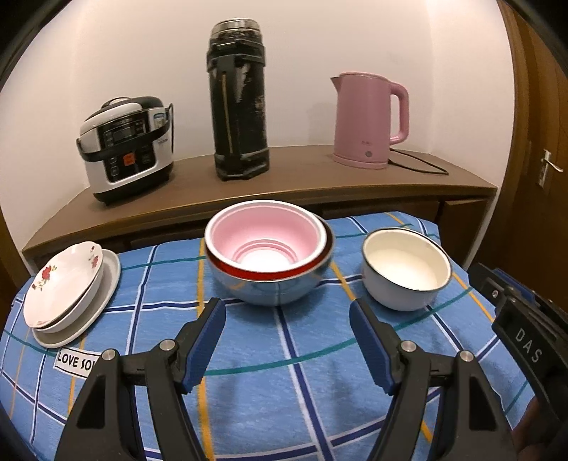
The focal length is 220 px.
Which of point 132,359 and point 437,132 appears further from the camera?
point 437,132

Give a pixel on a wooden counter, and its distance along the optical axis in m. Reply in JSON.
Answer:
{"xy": [302, 177], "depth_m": 0.392}

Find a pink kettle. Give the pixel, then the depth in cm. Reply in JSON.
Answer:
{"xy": [367, 120], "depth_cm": 40.3}

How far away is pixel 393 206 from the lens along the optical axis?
0.402 metres

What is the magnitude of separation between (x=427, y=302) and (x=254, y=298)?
0.536 feet

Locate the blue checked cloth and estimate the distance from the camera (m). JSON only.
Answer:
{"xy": [284, 372], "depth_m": 0.156}

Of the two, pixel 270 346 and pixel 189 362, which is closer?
pixel 189 362

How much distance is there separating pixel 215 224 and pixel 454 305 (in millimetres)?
288

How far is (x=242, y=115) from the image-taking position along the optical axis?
326 millimetres

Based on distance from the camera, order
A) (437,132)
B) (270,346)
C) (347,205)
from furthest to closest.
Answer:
(437,132), (347,205), (270,346)

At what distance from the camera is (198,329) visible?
8.4 cm

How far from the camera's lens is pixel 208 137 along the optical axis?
0.596 meters

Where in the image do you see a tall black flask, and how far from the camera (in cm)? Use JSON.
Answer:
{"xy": [239, 103], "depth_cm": 31.4}

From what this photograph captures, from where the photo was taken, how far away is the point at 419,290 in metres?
0.160

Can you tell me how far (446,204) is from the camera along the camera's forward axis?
1.425 ft

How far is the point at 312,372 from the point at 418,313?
0.129 meters

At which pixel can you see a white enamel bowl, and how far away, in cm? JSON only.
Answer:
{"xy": [407, 269], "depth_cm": 23.2}

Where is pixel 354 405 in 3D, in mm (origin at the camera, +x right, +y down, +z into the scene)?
(53, 123, 128)

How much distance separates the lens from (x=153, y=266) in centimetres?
25.6

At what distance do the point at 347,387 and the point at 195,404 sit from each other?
120mm

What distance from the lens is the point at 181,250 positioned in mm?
284

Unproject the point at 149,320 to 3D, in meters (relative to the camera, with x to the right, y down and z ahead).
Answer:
(-0.144, 0.080, 0.188)

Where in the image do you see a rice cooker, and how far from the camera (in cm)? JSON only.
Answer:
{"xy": [124, 149], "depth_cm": 28.7}
